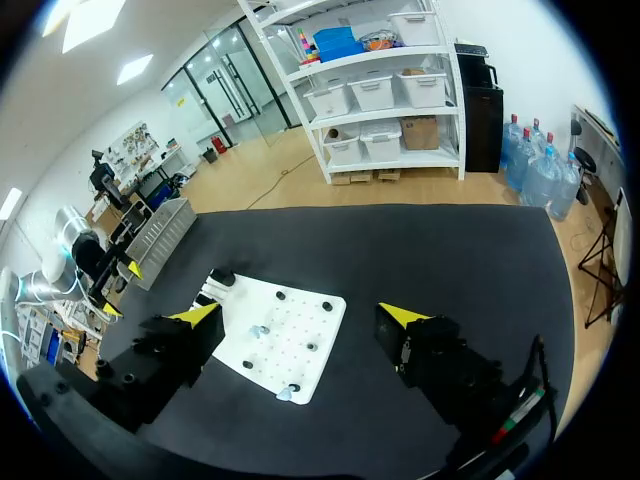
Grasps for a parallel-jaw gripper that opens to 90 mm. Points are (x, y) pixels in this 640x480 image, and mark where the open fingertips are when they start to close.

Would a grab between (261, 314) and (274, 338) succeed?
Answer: No

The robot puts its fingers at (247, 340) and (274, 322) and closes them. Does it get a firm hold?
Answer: Yes

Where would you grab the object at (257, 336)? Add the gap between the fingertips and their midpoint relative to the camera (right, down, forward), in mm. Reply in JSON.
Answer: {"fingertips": [[257, 322], [264, 341]], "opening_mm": 35, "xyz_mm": [-68, 146, 285]}

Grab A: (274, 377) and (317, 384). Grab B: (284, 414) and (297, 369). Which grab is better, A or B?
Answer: B

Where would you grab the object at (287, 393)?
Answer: [[279, 388], [305, 395]]

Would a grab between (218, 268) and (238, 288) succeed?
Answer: Yes

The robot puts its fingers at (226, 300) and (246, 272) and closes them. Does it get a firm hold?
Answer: No

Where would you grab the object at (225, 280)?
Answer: [[219, 289], [232, 268]]

